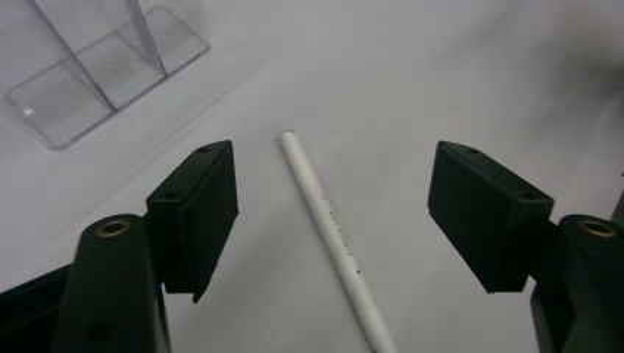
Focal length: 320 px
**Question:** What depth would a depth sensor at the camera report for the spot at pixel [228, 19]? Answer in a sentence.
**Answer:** It's roughly 257 millimeters from the lens.

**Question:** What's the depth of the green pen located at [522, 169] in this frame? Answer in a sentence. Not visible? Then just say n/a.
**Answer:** n/a

